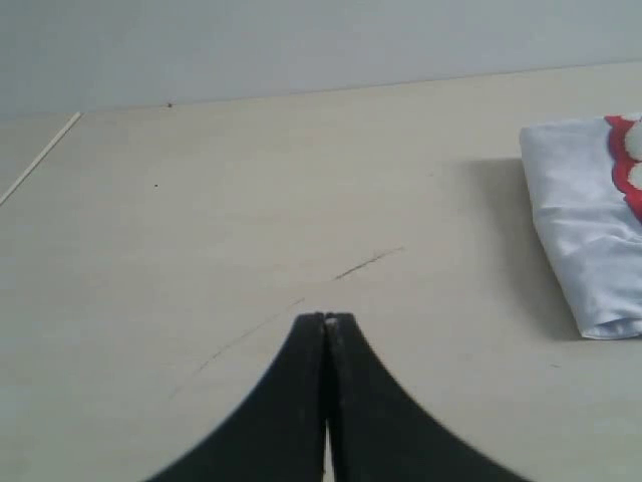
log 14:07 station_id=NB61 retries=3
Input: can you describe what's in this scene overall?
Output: it's a mostly bare, light tan surface with some dark scuff marks on it. a folded white cloth item with a red design sits at the right edge, partly out of view. the dark tips of a gripper poke in from the bottom.
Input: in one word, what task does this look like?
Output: folding
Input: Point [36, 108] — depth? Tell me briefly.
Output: The depth is 68.0 centimetres.
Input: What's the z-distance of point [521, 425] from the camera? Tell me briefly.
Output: It's about 27.0 centimetres away.
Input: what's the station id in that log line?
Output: it's NB61
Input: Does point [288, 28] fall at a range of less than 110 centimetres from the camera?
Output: yes
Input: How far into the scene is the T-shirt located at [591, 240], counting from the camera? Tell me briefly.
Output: That's 34.1 centimetres.
